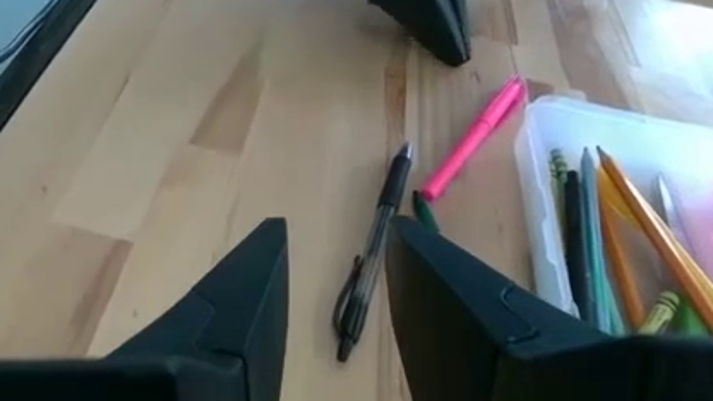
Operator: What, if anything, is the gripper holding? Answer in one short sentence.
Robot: The gripper isn't holding anything.
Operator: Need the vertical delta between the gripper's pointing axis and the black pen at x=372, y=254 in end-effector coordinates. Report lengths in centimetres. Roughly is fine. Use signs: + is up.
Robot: -10
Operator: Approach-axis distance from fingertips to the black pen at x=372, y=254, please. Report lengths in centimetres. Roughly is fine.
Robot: 15
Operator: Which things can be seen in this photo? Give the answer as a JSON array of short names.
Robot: ["black gripper fingers", "clear pen with black grip", "pink pen", "green-tipped item partly hidden by a gripper finger", "translucent plastic box", "pencils", "crayons", "wooden table", "black object at the top edge"]
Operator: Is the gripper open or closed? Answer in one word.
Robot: Open
